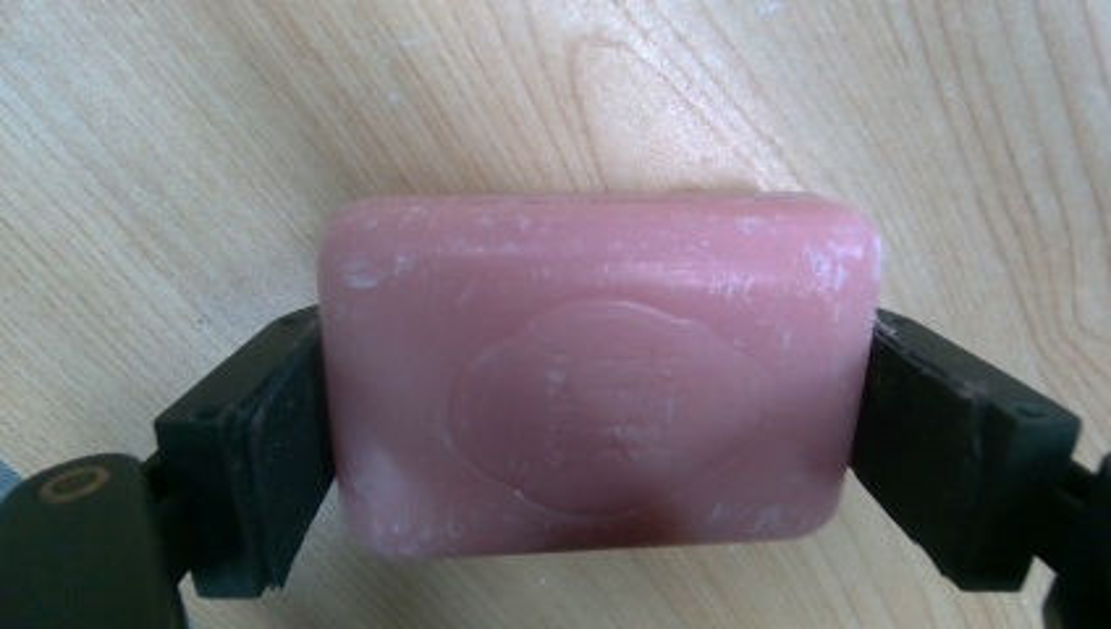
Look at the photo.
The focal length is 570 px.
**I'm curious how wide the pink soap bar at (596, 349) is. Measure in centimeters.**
4.6

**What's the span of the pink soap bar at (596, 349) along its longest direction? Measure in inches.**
2.7

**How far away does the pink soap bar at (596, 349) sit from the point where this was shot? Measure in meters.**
0.068

